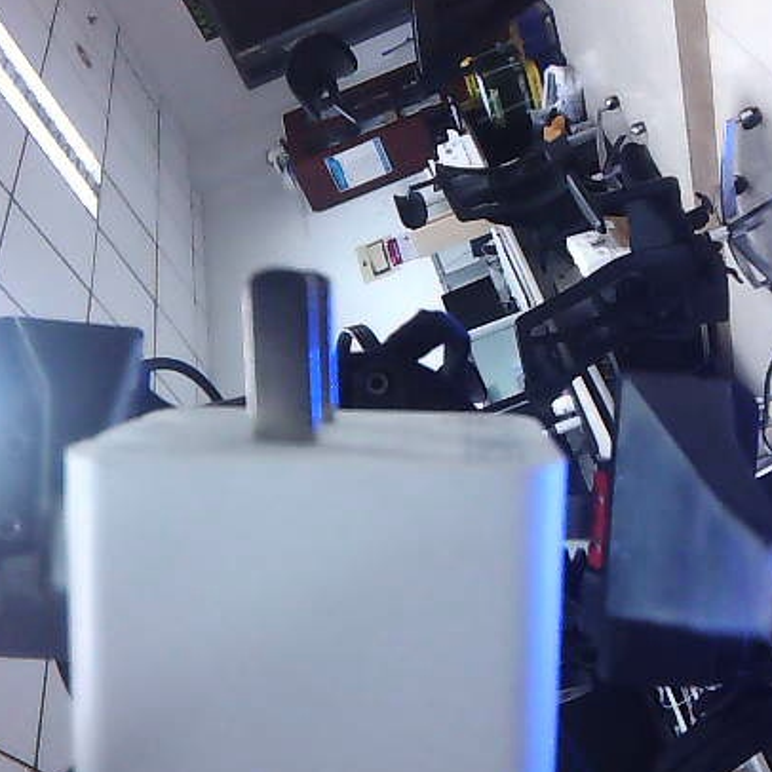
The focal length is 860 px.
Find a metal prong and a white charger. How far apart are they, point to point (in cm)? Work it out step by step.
Metal prong: pixel (289, 356), depth ≈ 8.6 cm
White charger: pixel (310, 632), depth ≈ 8.2 cm
Offset in the image plane ≈ 2.6 cm
Depth offset = 8.6 − 8.2 = 0.4 cm
Distance = √(offset in the image plane² + depth offset²) = √(2.6² + 0.4²) = 2.6 cm
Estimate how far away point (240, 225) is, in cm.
576.7
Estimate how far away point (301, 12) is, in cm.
558.5
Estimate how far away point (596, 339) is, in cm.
300.8
